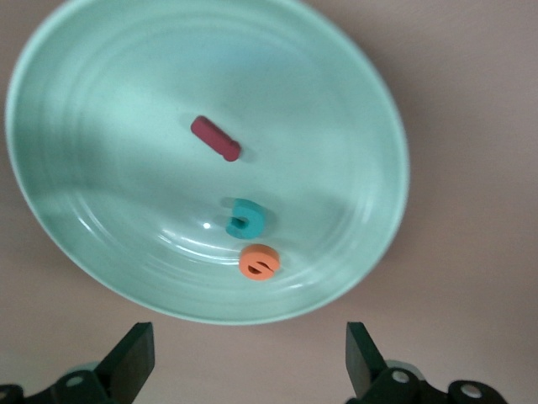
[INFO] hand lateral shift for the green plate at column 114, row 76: Left by 6.4 cm
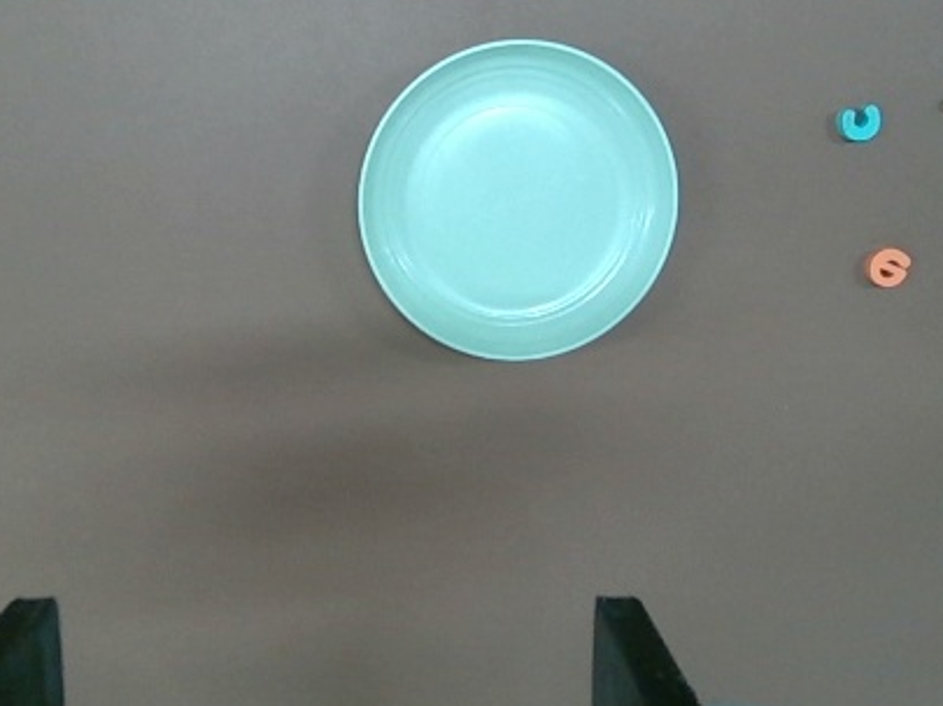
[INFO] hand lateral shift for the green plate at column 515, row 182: Right by 9.1 cm
